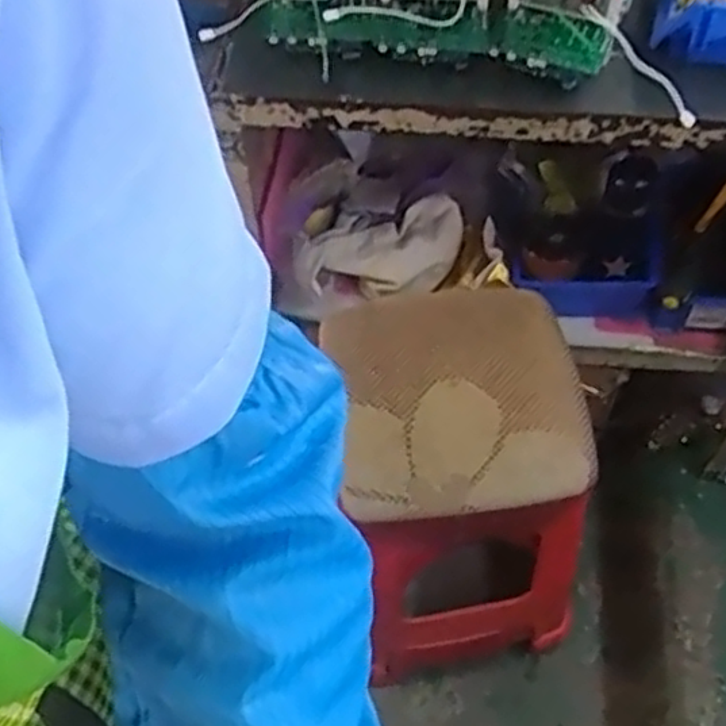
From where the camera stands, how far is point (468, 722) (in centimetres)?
121.8

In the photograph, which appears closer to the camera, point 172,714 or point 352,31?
point 172,714

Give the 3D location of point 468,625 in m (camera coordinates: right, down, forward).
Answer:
(0.144, 0.358, 1.120)

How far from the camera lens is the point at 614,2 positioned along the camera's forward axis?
867mm

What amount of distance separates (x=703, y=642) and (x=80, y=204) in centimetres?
129.8

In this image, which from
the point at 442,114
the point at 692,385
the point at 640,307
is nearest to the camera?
the point at 442,114

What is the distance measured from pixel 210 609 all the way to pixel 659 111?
755mm

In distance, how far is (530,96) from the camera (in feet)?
2.978

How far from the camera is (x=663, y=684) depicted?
4.068ft

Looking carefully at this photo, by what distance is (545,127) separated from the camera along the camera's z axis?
0.889 m

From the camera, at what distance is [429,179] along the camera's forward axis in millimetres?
1279

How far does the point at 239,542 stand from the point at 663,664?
1142mm

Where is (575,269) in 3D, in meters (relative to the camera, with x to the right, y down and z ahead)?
(0.285, -0.123, 1.141)

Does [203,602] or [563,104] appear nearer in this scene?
[203,602]

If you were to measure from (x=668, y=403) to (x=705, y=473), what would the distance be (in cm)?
14.8

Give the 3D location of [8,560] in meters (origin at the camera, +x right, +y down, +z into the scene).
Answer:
(-0.093, 0.052, 0.222)

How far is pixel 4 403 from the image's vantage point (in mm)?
206

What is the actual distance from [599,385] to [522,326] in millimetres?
308

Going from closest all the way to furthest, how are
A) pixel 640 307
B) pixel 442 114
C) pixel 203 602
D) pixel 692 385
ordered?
1. pixel 203 602
2. pixel 442 114
3. pixel 640 307
4. pixel 692 385

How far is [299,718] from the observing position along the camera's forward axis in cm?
32.1

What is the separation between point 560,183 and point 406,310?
0.339 meters

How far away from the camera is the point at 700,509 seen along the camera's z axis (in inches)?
55.30

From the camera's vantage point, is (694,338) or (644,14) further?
(694,338)
